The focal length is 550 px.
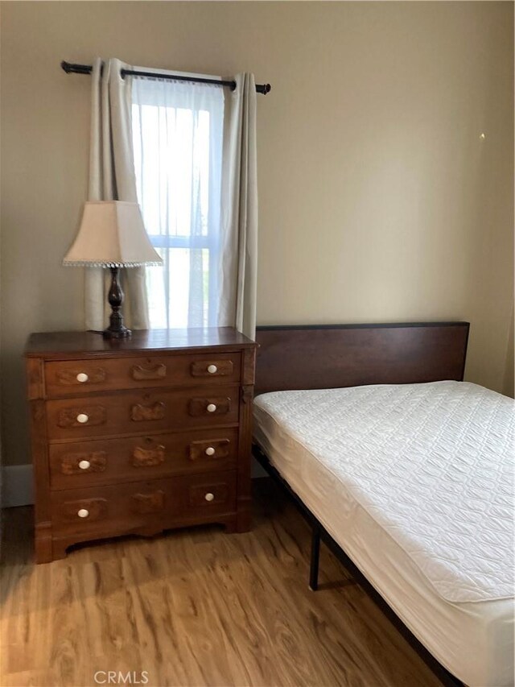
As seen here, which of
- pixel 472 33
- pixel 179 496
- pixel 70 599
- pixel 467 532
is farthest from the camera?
pixel 472 33

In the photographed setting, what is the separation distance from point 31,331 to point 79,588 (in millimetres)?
1190

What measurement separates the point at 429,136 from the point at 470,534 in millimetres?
2318

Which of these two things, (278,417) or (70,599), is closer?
(70,599)

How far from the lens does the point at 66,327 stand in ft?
8.81

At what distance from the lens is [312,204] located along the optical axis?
2965mm

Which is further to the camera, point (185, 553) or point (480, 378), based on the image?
point (480, 378)

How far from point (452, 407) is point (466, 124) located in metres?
1.65

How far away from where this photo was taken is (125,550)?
7.97 feet

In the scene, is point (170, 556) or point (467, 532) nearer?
point (467, 532)

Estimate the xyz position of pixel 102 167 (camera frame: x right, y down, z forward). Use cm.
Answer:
(-71, -81, 252)

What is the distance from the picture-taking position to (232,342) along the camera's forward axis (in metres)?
2.44

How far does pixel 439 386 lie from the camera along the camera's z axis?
122 inches

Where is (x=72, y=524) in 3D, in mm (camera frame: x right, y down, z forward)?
(-792, 773, 2342)

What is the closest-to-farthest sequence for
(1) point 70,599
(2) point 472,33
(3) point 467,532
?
1. (3) point 467,532
2. (1) point 70,599
3. (2) point 472,33

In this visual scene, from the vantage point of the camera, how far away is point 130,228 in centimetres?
236

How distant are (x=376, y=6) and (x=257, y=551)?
9.13 ft

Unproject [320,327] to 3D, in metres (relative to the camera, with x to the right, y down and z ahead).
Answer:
(0.35, -0.09, 3.04)

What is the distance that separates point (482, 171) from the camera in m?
3.27

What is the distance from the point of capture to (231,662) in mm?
1833

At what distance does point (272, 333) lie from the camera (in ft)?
9.65

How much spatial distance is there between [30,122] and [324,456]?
1963 millimetres

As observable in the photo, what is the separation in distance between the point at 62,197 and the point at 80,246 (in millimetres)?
385
